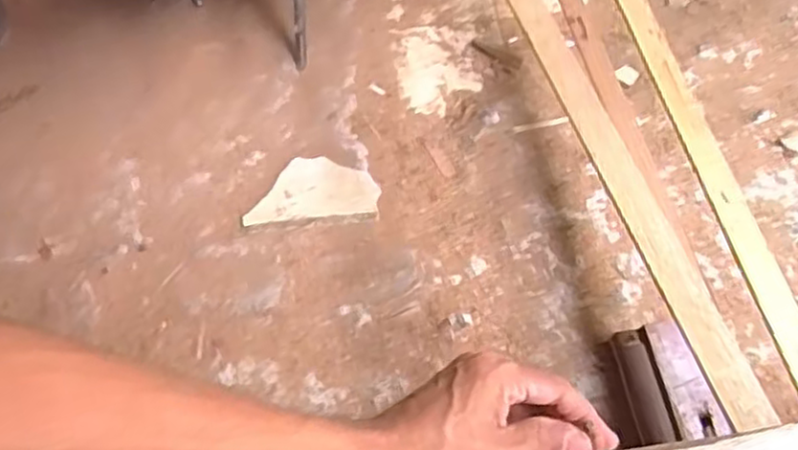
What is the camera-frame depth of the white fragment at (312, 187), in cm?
111.4
